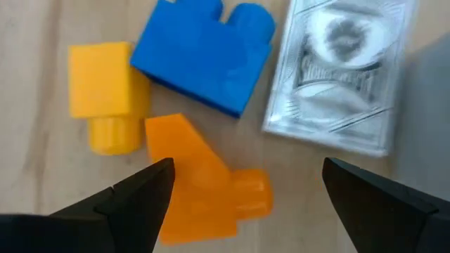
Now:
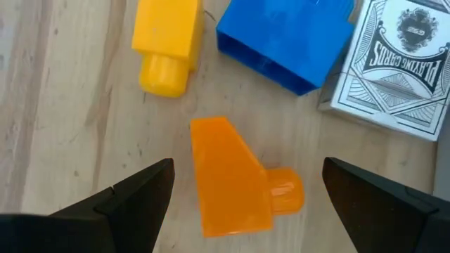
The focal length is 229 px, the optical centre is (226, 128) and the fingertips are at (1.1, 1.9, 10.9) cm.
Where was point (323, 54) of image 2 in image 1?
[242, 78]
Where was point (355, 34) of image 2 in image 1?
[280, 52]
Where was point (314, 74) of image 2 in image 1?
[236, 98]
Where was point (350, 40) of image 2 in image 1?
[275, 58]
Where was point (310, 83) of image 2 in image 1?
[232, 110]
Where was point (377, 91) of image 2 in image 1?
[313, 108]
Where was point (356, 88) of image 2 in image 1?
[290, 107]
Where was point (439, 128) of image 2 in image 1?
[387, 141]
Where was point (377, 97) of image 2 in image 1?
[314, 114]
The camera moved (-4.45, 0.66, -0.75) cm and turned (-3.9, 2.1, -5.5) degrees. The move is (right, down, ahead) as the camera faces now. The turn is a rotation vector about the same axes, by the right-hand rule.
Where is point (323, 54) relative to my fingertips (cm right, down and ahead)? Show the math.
In image 1: (242, 78)
Lens distortion: small
With the camera's turn undone = (242, 78) rotated by (3.9, -2.1, 5.5) degrees = (239, 63)
Shift in x = 239 − 323 = -84 px
Pixels from centre = 239 − 226 = 13 px
Depth = (focal length × move right − pixels from centre × move ahead) / shift = (229 × (-4.45) − 13 × (-0.75)) / (-84) = (-1019.05 − (-9.75)) / (-84) = -1009.3 / (-84) = 12.0 cm
Right of the camera = (x − centre x) × depth / focal length = (323 − 226) × 12.0 / 229 = 5.1 cm
Down from the camera = (y − centre y) × depth / focal length = (54 − 128) × 12.0 / 229 = -3.9 cm
From the fingertips = (right, down, depth) − fingertips = (5.1, -3.9, 12.0) − (1.1, 1.9, 10.9) = (4.0, -5.8, 1.1) cm
If I closed now, would that point be between the fingertips? no
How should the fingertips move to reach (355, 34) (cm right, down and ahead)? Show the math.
In image 1: (280, 52)
Lens distortion: small
With the camera's turn undone = (280, 52) rotated by (3.9, -2.1, 5.5) degrees = (280, 40)
Shift in x = 280 − 355 = -75 px
Pixels from centre = 280 − 226 = 54 px
Depth = (focal length × move right − pixels from centre × move ahead) / shift = (229 × (-4.45) − 54 × (-0.75)) / (-75) = (-1019.05 − (-40.5)) / (-75) = -978.55 / (-75) = 13.0 cm
Right of the camera ≈ 7.4 cm
Down from the camera ≈ -5.5 cm
From the fingertips = (right, down, depth) − fingertips = (7.4, -5.5, 13.0) − (1.1, 1.9, 10.9) = (6.3, -7.4, 2.1) cm
If I closed now, would that point be between the fingertips? no
